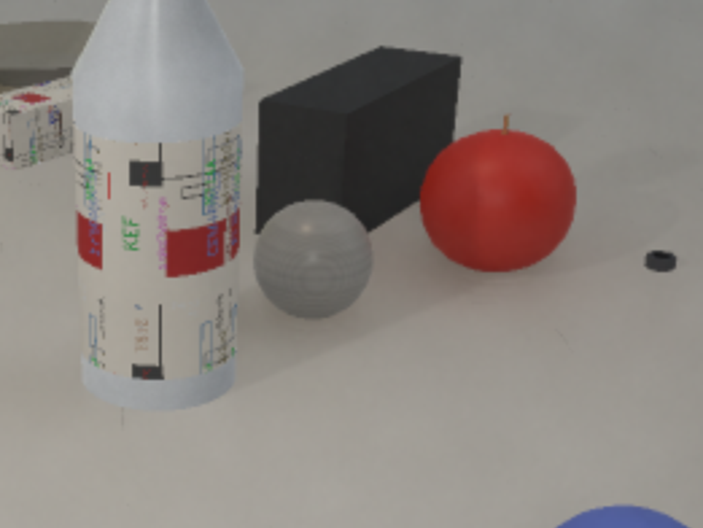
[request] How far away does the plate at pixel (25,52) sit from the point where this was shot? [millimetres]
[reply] 1129 millimeters
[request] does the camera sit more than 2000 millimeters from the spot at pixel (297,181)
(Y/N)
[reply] N
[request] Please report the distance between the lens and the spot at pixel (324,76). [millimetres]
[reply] 782 millimeters
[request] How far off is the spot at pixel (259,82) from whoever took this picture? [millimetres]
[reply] 1071 millimeters
